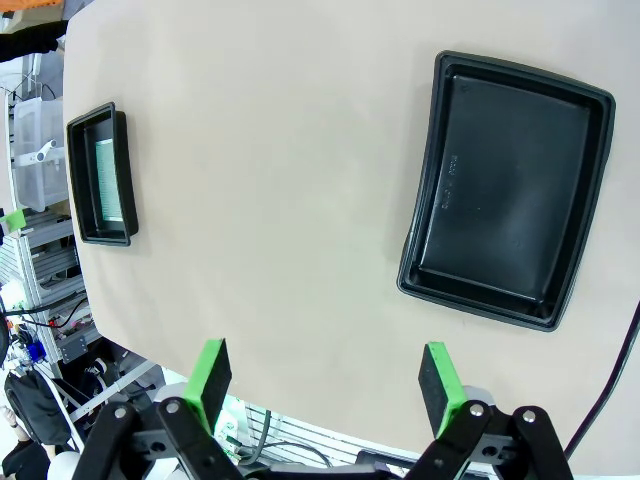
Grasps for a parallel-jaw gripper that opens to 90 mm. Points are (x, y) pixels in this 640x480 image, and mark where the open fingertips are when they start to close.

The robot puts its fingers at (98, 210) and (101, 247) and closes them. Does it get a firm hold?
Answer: Yes

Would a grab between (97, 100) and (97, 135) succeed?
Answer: Yes

